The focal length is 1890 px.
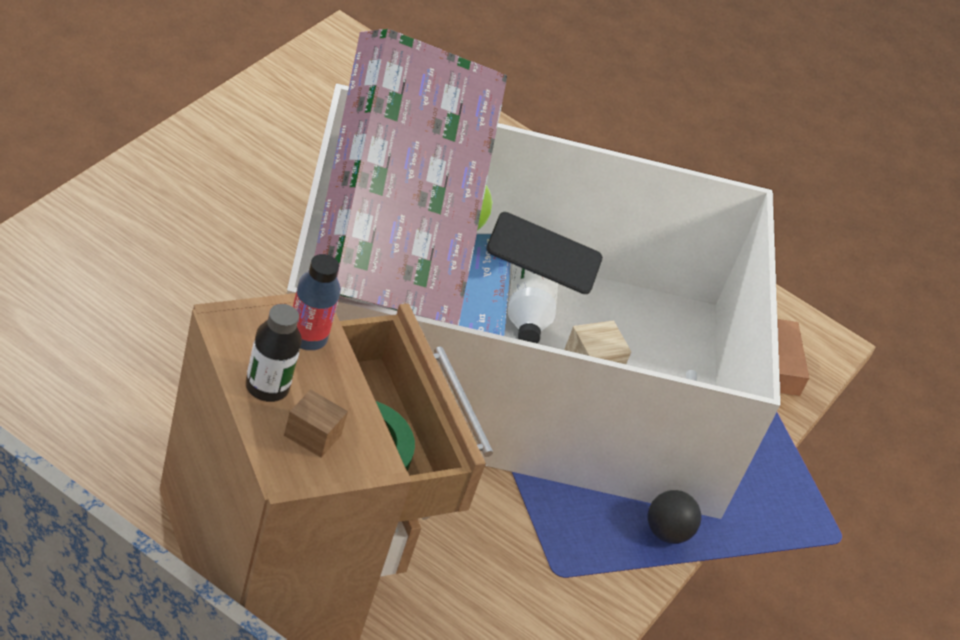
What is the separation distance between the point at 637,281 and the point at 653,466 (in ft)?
1.30

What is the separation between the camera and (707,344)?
2623mm

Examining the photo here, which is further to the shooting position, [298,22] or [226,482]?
[298,22]

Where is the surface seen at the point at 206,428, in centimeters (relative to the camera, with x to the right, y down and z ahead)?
(-29.3, 11.6, 202.3)

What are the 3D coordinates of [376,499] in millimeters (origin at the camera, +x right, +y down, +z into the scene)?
(-105, 183, 1925)

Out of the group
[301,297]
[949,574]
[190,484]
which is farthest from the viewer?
[949,574]

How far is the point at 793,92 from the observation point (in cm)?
424.0

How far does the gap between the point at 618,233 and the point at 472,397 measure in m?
0.43

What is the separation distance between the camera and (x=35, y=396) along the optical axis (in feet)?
7.49

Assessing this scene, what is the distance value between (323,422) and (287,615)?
250mm

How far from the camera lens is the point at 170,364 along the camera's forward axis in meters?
2.37

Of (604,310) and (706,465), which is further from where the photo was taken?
(604,310)

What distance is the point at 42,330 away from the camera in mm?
2360

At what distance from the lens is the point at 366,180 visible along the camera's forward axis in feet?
7.15

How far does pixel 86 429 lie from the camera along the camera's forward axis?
2.27 metres

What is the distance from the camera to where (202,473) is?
80.96 inches

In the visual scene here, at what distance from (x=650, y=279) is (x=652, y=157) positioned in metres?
1.33
